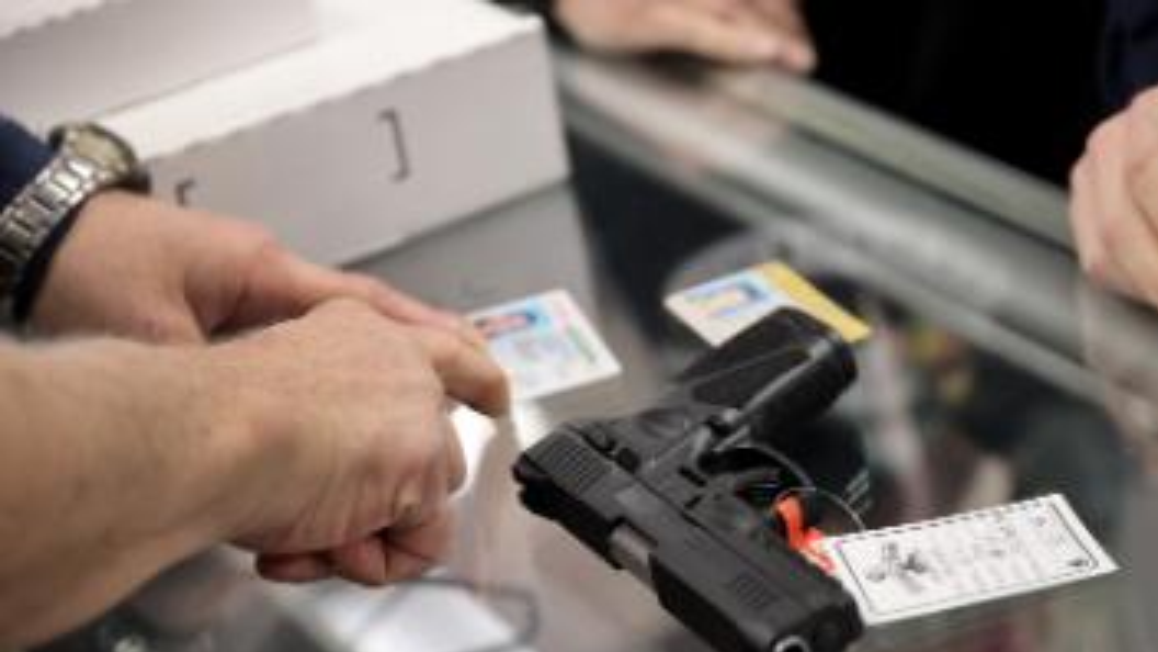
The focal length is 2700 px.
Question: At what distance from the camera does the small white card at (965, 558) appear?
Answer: 34.6 in

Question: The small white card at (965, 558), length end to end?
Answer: 3.4 in

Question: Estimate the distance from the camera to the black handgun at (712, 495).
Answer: 34.5 in

